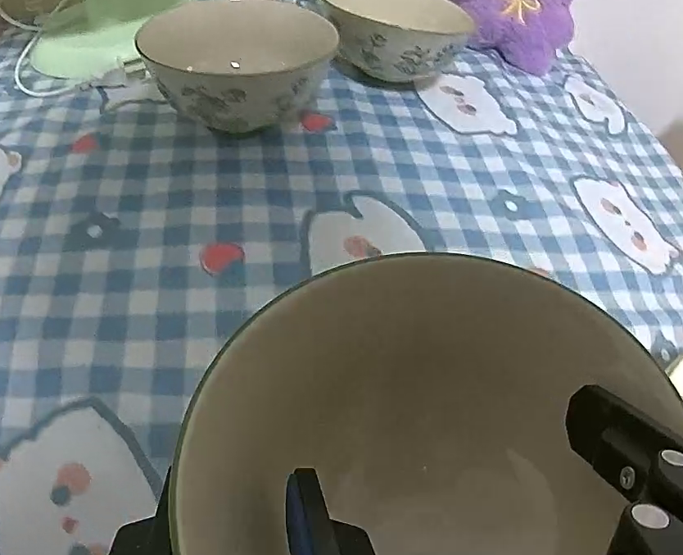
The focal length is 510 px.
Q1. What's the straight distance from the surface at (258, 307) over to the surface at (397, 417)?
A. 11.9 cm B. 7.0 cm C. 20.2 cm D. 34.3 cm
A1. A

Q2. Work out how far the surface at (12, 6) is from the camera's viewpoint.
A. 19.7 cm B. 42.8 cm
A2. B

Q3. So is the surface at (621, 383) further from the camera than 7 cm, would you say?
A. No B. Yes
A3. B

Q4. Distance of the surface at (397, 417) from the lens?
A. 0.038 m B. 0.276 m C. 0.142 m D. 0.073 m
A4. C

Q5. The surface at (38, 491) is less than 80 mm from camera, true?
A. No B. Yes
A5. A

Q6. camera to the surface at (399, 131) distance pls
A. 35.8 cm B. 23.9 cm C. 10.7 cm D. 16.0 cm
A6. A

